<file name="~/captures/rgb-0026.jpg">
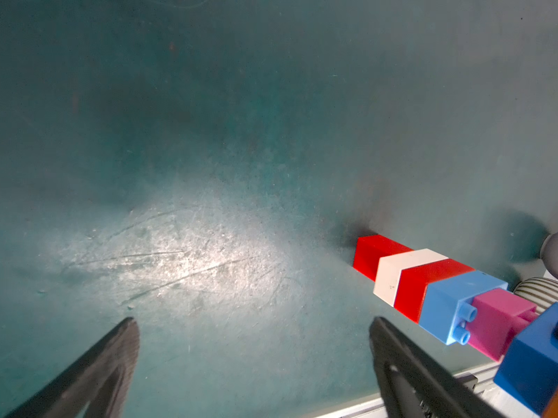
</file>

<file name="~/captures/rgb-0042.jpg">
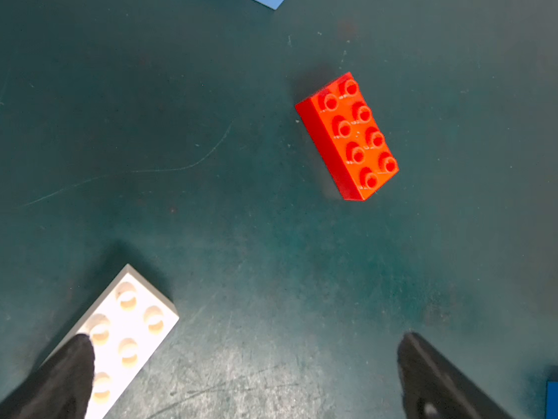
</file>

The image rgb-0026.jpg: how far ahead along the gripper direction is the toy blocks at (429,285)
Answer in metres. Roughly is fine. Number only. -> 0.06
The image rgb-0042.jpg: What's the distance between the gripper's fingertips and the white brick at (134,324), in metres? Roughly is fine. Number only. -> 0.07
